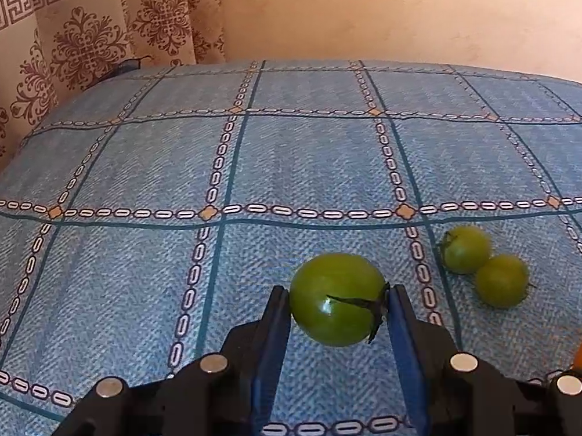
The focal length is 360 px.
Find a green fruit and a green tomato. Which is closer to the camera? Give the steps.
Green fruit: pixel (328, 283), depth ≈ 11.3 cm
Green tomato: pixel (502, 283), depth ≈ 16.8 cm
Depths: 11.3 < 16.8
Closer: green fruit
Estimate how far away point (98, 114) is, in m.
0.305
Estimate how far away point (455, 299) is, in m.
0.184
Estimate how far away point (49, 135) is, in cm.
27.2
